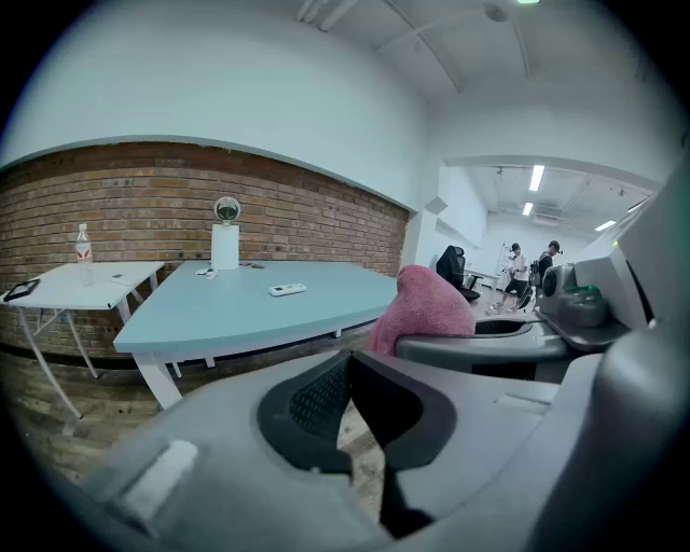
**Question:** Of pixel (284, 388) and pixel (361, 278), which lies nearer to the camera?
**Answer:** Pixel (284, 388)

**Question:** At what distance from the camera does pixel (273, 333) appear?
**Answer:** 34.4 centimeters

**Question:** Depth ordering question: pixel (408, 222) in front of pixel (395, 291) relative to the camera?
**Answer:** No

